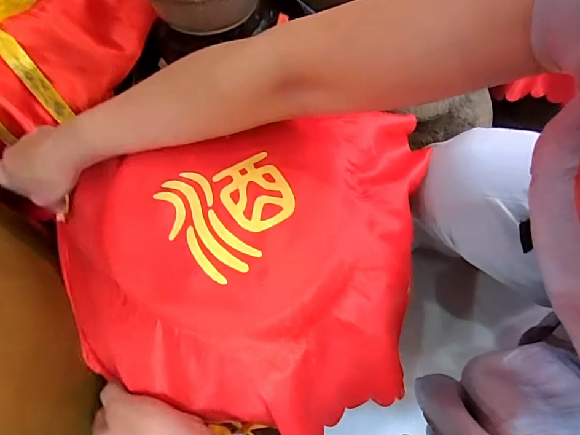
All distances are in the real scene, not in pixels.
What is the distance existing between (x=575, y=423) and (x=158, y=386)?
355 mm

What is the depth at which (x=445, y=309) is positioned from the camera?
26.55 inches

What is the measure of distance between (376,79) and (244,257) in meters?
0.165

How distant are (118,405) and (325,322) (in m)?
0.186

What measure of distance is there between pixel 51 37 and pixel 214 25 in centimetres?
17.1

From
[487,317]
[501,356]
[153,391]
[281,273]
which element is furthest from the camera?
[487,317]

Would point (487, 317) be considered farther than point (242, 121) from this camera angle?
Yes

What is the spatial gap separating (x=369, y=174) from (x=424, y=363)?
0.442m

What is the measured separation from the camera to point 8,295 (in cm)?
33.6

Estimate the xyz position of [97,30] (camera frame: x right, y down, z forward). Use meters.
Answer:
(-0.215, -0.211, 0.484)

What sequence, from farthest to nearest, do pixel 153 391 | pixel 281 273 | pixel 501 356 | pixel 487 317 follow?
1. pixel 487 317
2. pixel 501 356
3. pixel 153 391
4. pixel 281 273

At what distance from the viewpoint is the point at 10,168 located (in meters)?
0.382

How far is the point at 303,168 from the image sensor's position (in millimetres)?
336

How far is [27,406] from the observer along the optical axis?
31.2cm

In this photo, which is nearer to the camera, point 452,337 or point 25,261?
point 25,261

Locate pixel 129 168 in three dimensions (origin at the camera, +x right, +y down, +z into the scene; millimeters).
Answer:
(-136, -42, 361)

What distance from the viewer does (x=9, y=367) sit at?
304mm

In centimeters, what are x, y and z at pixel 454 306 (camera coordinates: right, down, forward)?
(30.1, 16.2, 67.3)

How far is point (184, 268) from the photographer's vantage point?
1.054 feet

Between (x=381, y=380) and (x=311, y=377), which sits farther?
(x=381, y=380)

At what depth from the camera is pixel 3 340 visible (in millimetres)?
307

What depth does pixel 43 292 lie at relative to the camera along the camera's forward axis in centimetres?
37.0

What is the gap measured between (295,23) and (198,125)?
0.353 ft
